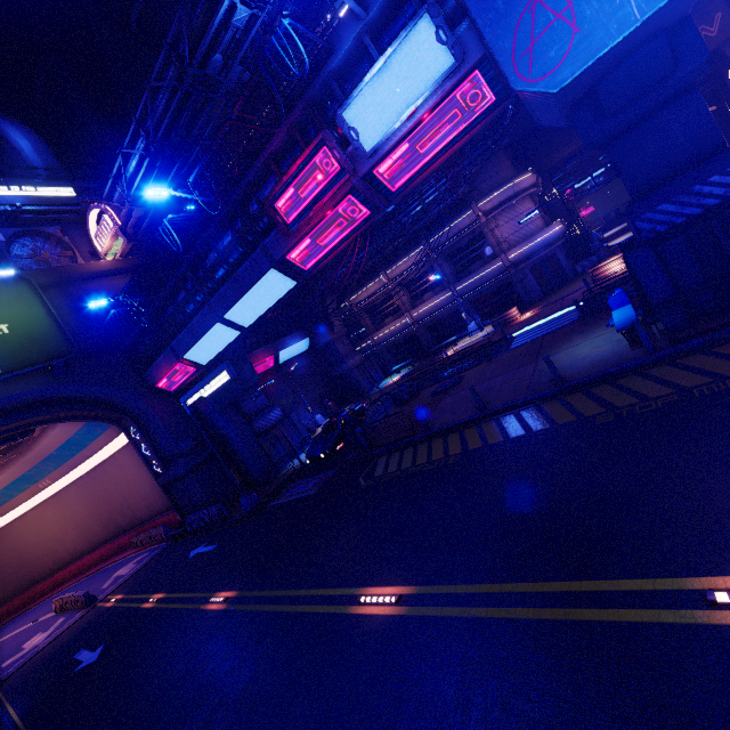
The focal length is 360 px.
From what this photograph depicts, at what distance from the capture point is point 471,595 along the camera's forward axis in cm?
657

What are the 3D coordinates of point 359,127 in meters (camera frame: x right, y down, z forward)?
(-0.16, -7.27, 11.16)

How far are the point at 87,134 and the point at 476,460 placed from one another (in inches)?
2053

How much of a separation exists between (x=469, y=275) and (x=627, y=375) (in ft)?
71.5

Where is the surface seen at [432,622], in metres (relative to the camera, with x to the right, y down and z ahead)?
(1.21, 4.60, 6.52)

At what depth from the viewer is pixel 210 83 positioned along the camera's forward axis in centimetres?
2092

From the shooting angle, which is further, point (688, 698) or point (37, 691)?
point (37, 691)

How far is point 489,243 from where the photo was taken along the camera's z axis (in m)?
30.1

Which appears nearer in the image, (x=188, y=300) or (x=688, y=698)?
(x=688, y=698)

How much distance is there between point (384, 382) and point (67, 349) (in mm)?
24489

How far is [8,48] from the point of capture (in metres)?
42.4

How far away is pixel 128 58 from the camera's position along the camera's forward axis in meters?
39.2

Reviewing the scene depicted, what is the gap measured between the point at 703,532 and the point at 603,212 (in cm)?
8569

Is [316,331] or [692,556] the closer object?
[692,556]

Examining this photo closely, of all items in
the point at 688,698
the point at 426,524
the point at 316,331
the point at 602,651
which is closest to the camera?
the point at 688,698

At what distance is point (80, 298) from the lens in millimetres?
23391

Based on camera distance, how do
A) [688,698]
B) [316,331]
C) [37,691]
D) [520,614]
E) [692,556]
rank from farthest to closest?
1. [316,331]
2. [37,691]
3. [520,614]
4. [692,556]
5. [688,698]

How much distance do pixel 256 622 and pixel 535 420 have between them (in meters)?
9.86

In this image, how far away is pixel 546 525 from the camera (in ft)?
23.3

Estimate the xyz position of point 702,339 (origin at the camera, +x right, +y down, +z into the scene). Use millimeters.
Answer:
(9054, -689, 9805)

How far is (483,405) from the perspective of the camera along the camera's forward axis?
45.9ft

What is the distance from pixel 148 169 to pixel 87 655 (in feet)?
87.4

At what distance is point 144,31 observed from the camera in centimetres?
3831
